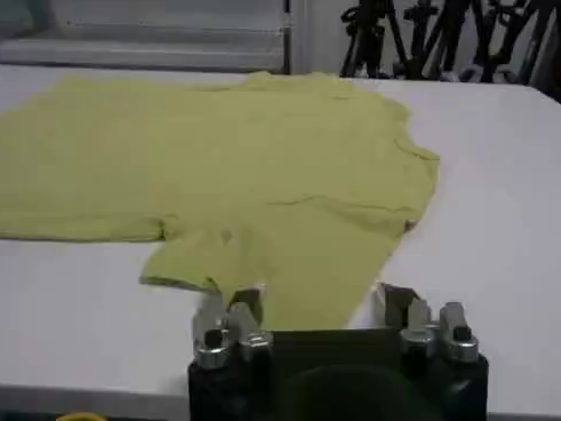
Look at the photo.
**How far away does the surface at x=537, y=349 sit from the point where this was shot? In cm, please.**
19.1 cm

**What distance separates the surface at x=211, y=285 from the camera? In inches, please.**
9.0 in

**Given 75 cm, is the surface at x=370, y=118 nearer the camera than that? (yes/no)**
yes

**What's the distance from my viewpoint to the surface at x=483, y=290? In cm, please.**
22.7 cm

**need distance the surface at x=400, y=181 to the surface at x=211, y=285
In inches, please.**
7.8 in

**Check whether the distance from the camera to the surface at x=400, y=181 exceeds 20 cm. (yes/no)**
yes

